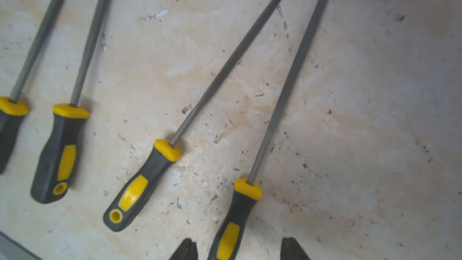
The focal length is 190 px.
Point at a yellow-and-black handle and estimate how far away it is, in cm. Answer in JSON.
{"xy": [127, 205], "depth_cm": 11.4}
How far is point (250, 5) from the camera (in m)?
0.11
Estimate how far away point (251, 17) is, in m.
0.11
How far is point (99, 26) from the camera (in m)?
0.12
